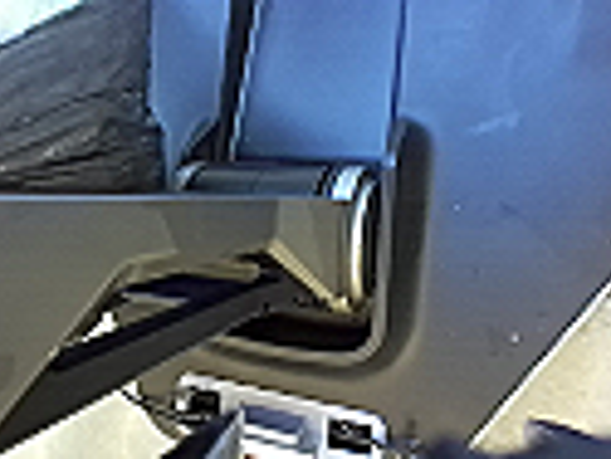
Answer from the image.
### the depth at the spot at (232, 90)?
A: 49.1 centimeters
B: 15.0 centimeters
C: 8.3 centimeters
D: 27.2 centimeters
A

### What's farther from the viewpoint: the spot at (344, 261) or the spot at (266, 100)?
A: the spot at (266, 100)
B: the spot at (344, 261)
A

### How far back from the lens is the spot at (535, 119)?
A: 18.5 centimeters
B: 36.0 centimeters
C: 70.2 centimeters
B

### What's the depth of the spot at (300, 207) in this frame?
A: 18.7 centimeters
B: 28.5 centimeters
B

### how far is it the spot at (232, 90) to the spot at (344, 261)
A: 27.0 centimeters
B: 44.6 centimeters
A

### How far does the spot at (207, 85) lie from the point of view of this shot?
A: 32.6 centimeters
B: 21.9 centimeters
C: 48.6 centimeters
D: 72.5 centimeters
C

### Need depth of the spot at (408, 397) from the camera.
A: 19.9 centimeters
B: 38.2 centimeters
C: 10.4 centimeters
B

